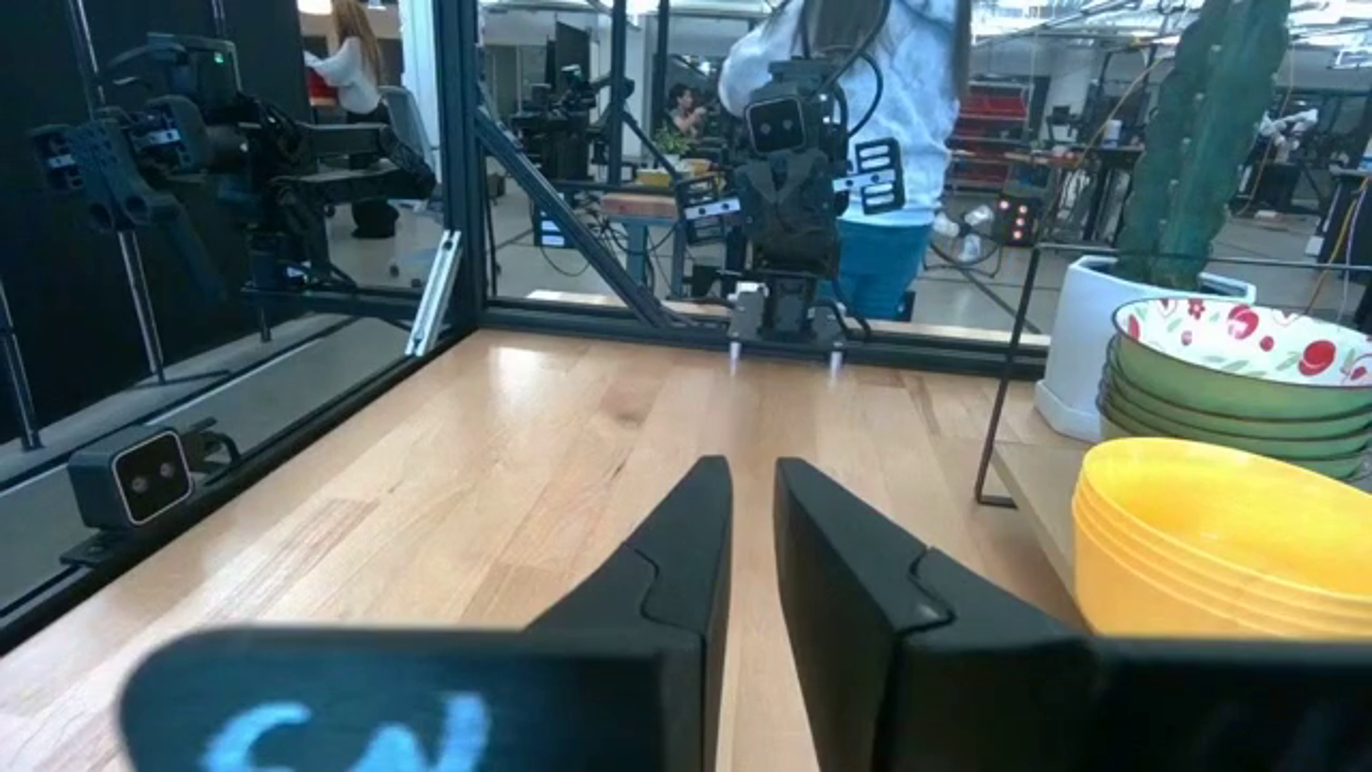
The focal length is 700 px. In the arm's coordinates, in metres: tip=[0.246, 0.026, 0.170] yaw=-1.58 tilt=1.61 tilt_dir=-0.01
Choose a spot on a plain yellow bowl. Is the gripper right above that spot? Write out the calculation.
Plain yellow bowl: pixel (1246, 511)
Spot straight below the gripper: below the picture
Error right in the picture ≈ 0.247 m
Error up in the picture ≈ 0.175 m
Picture right, in the arm's axes = (cos(yaw), sin(yaw)) = (cos(-1.58), sin(-1.58)) = (-0.009, -1.000)
Picture up, in the arm's axes = (-sin(yaw), cos(yaw)) = (1.000, -0.009)
Move = error right * picture right + error up * picture up = 0.247 * (-0.009, -1.000) + 0.175 * (1.000, -0.009) = (0.173, -0.249) m
New position = tip + move = (0.246, 0.026) + (0.173, -0.249) = (0.419, -0.223) m
Length of the move = sqrt(0.173^2 + (-0.249)^2) = 0.303 m
Lined up (within 0.02 m)? 0.303 >= 0.02, so no
